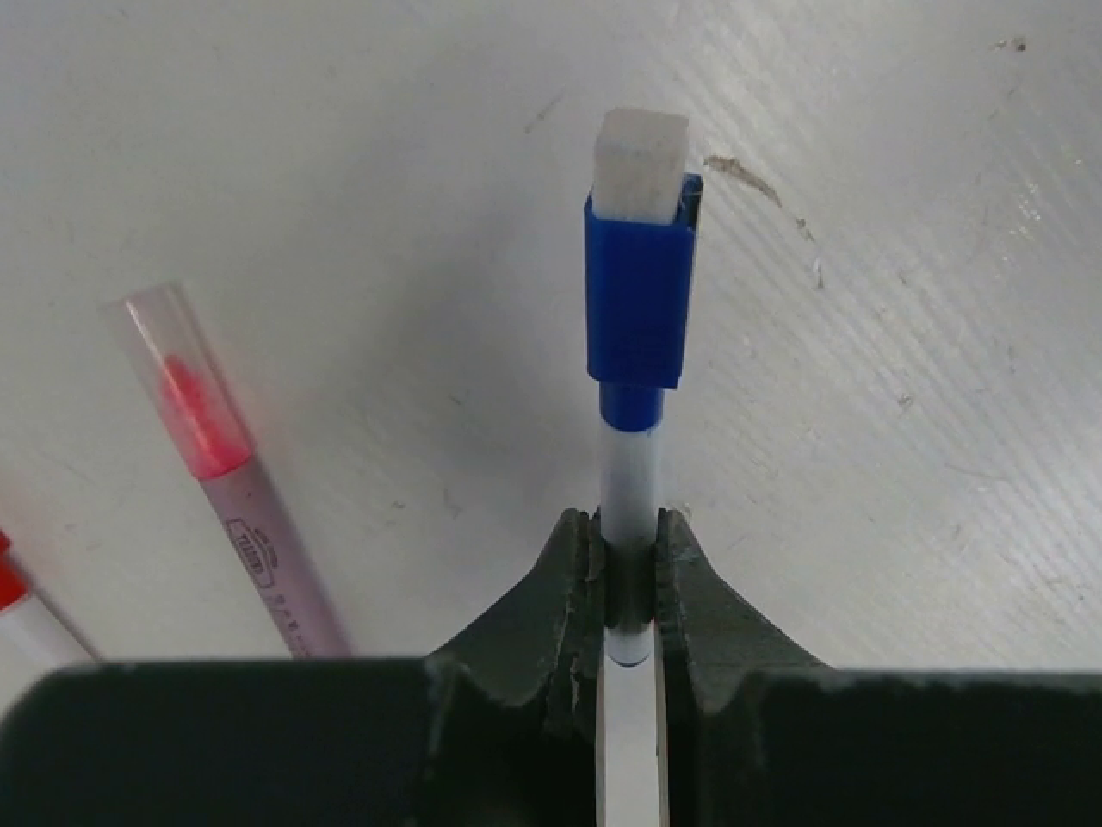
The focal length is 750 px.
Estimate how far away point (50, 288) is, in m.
0.15
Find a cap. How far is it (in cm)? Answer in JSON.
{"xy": [154, 326], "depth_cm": 15.2}
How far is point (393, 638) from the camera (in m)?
0.18
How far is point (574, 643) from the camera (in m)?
0.08
